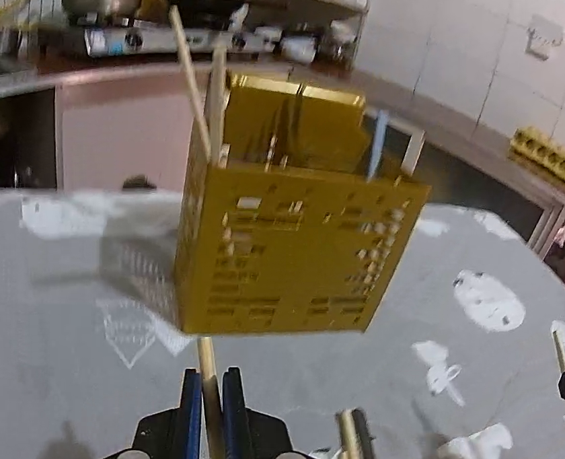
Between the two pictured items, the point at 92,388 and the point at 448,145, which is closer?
the point at 92,388

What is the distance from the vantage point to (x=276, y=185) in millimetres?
234

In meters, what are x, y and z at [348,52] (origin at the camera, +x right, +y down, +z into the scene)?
(0.337, -0.849, 1.859)

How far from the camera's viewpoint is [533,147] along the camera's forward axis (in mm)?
1297

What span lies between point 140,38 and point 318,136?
0.94 meters

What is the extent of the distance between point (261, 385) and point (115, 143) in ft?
3.37

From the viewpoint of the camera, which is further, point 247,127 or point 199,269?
point 247,127

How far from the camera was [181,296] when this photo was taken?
283 mm

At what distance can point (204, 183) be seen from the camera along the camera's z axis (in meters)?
0.22

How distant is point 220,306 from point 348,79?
1.42 metres

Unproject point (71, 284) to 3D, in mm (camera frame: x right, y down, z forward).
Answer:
(-157, 39, 280)

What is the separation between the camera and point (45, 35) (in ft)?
3.39

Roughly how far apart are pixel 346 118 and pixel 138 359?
0.23 metres

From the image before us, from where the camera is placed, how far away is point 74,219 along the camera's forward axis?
343mm

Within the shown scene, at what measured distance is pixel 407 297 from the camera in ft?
1.25

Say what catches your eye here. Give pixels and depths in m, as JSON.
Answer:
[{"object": "perforated yellow plastic utensil caddy", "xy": [292, 255], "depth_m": 0.265}]

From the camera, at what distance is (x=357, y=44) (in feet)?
6.19

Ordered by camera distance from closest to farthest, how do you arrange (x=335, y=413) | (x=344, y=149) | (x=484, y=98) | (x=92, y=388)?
1. (x=92, y=388)
2. (x=335, y=413)
3. (x=344, y=149)
4. (x=484, y=98)
